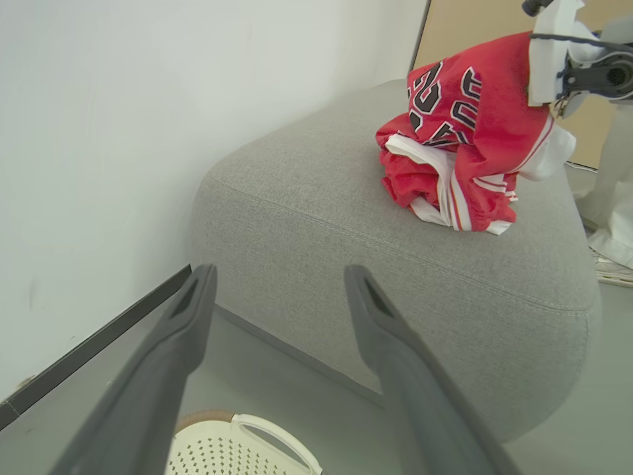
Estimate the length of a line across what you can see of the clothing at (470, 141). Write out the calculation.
Actual span: about 18.9 cm
Edge pixels: (436, 63), (507, 226)
Span in the image = sqrt((507 - 436)^2 + (226 - 63)^2) = 178 px
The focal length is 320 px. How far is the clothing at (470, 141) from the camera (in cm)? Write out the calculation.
Distance = focal length * actual span / span in the image = 320 * 18.9 / 178 = 34.0 cm
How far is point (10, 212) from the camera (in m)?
0.363
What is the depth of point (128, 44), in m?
0.402
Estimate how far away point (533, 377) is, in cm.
31.2
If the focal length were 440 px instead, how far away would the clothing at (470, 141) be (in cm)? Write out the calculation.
Distance = focal length * actual span / span in the image = 440 * 18.9 / 178 = 46.7 cm
